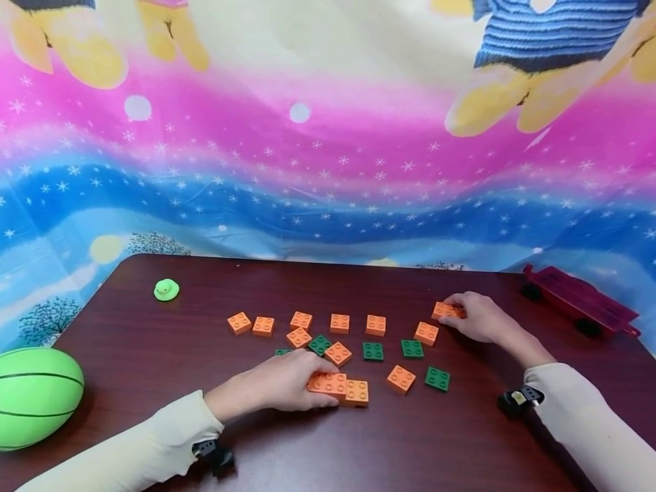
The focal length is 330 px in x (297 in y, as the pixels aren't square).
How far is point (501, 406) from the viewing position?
0.489m

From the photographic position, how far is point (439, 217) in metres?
0.633

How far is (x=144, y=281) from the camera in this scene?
651 mm

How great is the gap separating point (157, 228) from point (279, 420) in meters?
0.475

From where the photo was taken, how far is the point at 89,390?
46.4 cm

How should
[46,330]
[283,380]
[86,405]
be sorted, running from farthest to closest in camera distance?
[46,330], [86,405], [283,380]

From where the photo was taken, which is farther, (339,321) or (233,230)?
(233,230)

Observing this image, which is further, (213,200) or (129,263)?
(129,263)

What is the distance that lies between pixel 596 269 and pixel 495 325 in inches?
15.47

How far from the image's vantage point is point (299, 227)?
609mm

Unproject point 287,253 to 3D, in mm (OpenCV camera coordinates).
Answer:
(-87, 18, 693)

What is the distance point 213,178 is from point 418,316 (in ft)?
1.549

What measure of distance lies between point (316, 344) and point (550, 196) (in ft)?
1.627

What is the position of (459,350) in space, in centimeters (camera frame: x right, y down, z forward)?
(21.8, 19.3, 56.9)

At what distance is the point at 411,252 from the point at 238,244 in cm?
36.7

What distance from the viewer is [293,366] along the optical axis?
418 mm

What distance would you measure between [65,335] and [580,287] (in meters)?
0.960

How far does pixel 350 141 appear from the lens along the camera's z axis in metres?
0.466

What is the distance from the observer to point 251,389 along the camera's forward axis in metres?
0.382

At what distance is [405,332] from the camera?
591 millimetres

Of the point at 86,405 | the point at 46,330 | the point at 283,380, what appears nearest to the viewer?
the point at 283,380

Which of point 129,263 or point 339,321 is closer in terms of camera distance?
point 339,321

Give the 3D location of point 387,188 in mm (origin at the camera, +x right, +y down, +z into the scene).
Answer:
(93, -101, 532)
